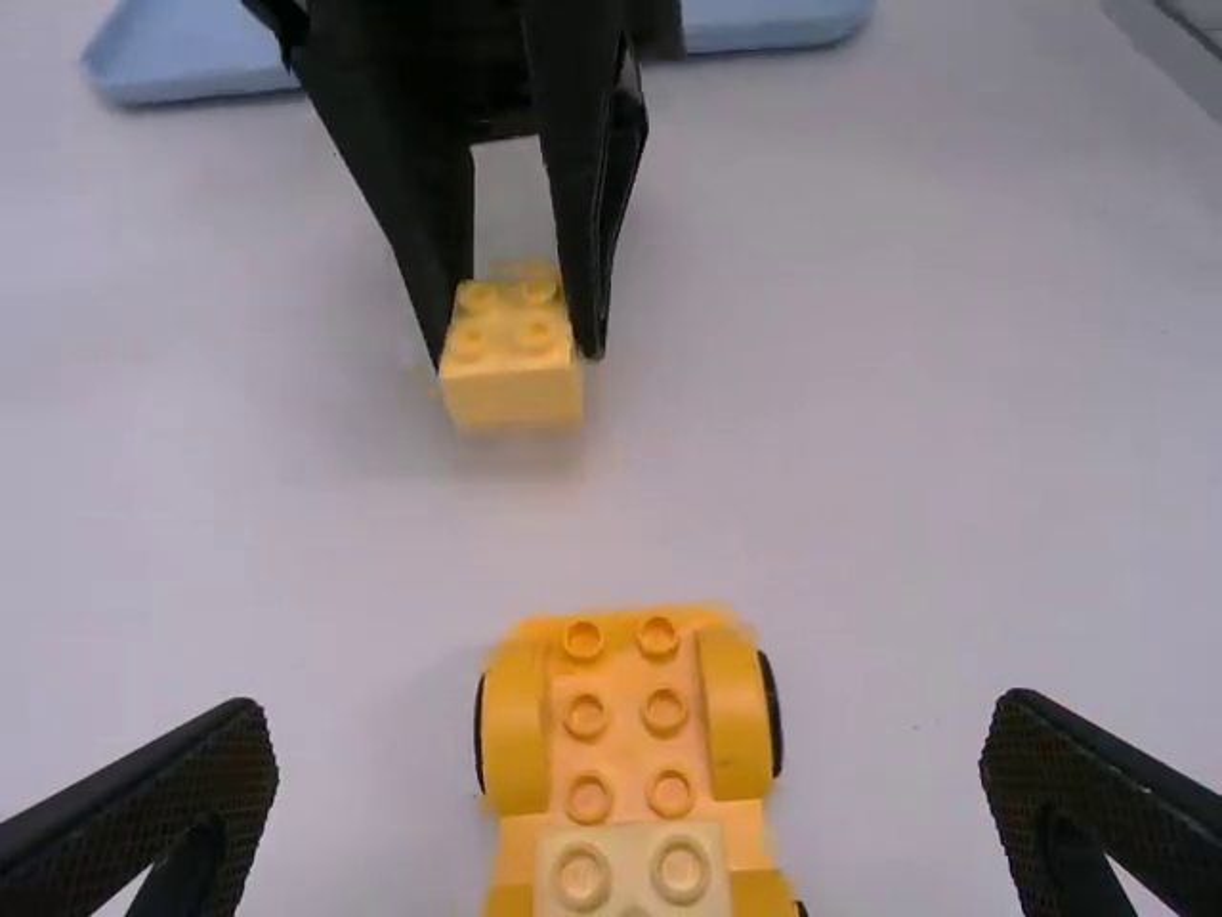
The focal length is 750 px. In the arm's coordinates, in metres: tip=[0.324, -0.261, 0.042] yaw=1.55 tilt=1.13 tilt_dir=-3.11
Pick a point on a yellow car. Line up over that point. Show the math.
Yellow car: pixel (631, 749)
Where the gripper would land: (658, 815)
Gap right in the picture ~ -0.006 m
Gap up in the picture ~ 0.016 m
Picture right, in the arm's axes = (cos(yaw), sin(yaw)) = (cos(1.55), sin(1.55)) = (0.021, 1.000)
Picture up, in the arm's axes = (-sin(yaw), cos(yaw)) = (-1.000, 0.021)
Move = gap right * picture right + gap up * picture up = -0.006 * (0.021, 1.000) + 0.016 * (-1.000, 0.021) = (-0.016, -0.006) m
Goal = tip + move = (0.324, -0.261) + (-0.016, -0.006) = (0.308, -0.267) m
Length of the move = sqrt((-0.016)**2 + (-0.006)**2) = 0.017 m
Already lined up (within 0.02 m)? 0.017 < 0.02, so yes
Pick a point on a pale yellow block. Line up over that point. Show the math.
Pale yellow block: pixel (652, 868)
Where the gripper would land: (658, 815)
Gap right in the picture ~ -0.001 m
Gap up in the picture ~ -0.009 m
Picture right, in the arm's axes = (cos(yaw), sin(yaw)) = (cos(1.55), sin(1.55)) = (0.021, 1.000)
Picture up, in the arm's axes = (-sin(yaw), cos(yaw)) = (-1.000, 0.021)
Move = gap right * picture right + gap up * picture up = -0.001 * (0.021, 1.000) + (-0.009) * (-1.000, 0.021) = (0.009, -0.001) m
Goal = tip + move = (0.324, -0.261) + (0.009, -0.001) = (0.333, -0.262) m
Length of the move = sqrt(0.009**2 + (-0.001)**2) = 0.009 m
Already lined up (within 0.02 m)? 0.009 < 0.02, so yes
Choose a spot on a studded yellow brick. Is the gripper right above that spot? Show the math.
Studded yellow brick: pixel (510, 367)
Where the gripper would land: (658, 815)
Gap right in the picture ~ -0.030 m
Gap up in the picture ~ 0.094 m
Picture right, in the arm's axes = (cos(yaw), sin(yaw)) = (cos(1.55), sin(1.55)) = (0.021, 1.000)
Picture up, in the arm's axes = (-sin(yaw), cos(yaw)) = (-1.000, 0.021)
Move = gap right * picture right + gap up * picture up = -0.030 * (0.021, 1.000) + 0.094 * (-1.000, 0.021) = (-0.095, -0.028) m
Goal = tip + move = (0.324, -0.261) + (-0.095, -0.028) = (0.229, -0.289) m
Length of the move = sqrt((-0.095)**2 + (-0.028)**2) = 0.099 m
Lined up (within 0.02 m)? 0.099 >= 0.02, so no
